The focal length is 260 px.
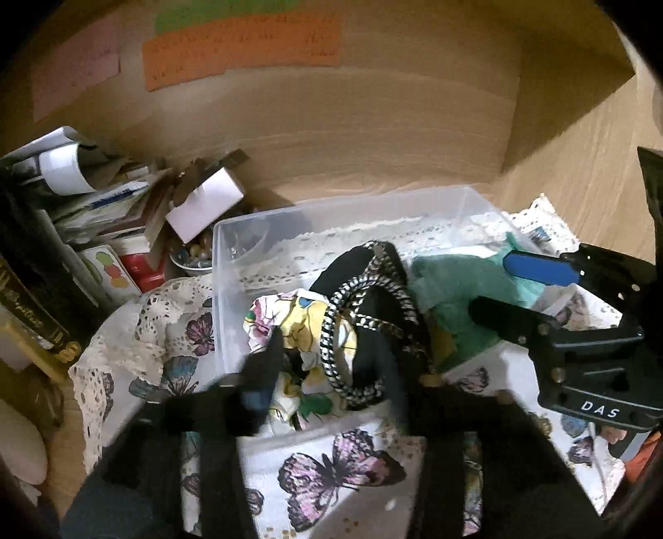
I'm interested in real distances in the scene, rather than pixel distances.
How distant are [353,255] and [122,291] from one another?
8.15 inches

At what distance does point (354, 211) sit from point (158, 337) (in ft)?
0.644

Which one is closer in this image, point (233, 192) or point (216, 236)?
point (216, 236)

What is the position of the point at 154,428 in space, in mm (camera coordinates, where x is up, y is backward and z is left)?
(-49, -52, 54)

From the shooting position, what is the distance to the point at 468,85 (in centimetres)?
24.9

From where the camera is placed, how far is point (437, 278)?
0.511 ft

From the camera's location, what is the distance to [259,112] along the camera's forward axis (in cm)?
22.3

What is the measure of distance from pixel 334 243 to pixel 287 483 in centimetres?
22.6

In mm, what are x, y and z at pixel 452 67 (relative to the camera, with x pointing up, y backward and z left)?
(263, -227, -157)

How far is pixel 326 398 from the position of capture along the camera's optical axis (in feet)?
0.395

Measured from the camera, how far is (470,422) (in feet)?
0.183

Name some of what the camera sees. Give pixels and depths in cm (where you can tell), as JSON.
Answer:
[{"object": "floral cloth", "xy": [281, 319], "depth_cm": 13.4}, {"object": "green knit cloth", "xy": [448, 290], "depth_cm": 14.9}, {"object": "clear plastic box", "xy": [257, 231]}, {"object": "small bowl", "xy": [191, 261], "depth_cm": 20.6}]

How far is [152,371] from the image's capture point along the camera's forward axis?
146 millimetres

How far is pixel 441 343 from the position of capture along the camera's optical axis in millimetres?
136

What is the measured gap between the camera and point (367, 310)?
139mm

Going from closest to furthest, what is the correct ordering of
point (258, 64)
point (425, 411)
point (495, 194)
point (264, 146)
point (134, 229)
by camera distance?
point (425, 411) < point (134, 229) < point (258, 64) < point (264, 146) < point (495, 194)

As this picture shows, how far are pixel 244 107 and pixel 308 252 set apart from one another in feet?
0.559

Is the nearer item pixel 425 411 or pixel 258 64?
pixel 425 411
